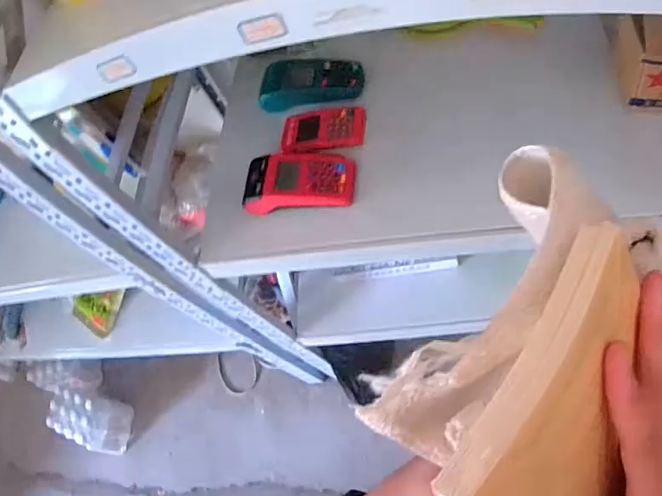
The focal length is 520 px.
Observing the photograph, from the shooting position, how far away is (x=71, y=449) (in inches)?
60.73

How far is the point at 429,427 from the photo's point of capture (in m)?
0.222

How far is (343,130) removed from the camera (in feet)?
2.549

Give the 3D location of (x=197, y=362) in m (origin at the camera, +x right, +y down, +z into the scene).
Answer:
(-0.448, 0.362, 1.640)

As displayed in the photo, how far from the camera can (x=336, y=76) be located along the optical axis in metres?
0.809

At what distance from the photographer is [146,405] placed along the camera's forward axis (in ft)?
5.254

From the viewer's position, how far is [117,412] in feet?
5.113

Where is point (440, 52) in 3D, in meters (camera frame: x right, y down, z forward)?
(0.169, -0.326, 0.805)

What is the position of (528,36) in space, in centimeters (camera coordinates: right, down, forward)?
(31.6, -36.4, 78.2)

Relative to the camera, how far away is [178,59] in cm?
39.1

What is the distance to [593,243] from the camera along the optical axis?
7.39 inches

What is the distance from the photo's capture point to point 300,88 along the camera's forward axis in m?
0.815
